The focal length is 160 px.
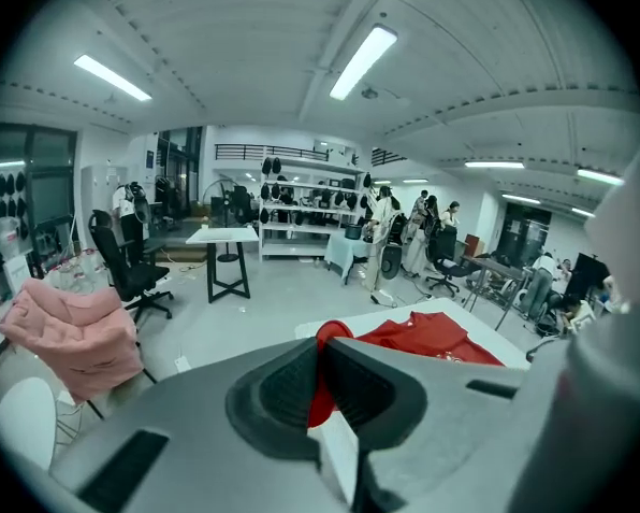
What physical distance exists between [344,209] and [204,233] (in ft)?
8.089

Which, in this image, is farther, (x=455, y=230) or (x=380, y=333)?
(x=455, y=230)

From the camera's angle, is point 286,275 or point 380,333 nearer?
point 380,333

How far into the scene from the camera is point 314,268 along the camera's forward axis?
2895mm

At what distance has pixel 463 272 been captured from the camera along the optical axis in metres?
2.225

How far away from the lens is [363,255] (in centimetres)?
232.7

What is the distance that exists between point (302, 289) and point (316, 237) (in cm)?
222.9

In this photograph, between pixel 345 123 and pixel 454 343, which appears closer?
pixel 454 343

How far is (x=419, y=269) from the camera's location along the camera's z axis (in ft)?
9.974

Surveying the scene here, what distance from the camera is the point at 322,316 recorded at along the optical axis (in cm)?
169.9

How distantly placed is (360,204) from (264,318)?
101.86 inches

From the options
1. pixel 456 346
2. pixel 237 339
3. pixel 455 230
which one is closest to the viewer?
pixel 456 346

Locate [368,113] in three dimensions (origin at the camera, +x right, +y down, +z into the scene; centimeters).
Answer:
(89.4, -260.9, 233.7)

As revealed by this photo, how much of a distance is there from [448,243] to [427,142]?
2.301 m

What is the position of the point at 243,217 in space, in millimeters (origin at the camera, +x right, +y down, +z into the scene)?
(-1709, -869, 3371)

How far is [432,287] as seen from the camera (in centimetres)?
249.4

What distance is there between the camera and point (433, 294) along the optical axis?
92.98 inches

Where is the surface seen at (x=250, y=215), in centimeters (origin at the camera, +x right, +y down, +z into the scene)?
(-153.7, -91.4, 339.1)

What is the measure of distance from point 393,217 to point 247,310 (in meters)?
1.994

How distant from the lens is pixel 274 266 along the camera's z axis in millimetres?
2779

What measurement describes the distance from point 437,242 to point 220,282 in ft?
11.615

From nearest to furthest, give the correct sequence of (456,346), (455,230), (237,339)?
(456,346) → (237,339) → (455,230)

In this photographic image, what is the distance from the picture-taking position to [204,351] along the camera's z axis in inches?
40.72
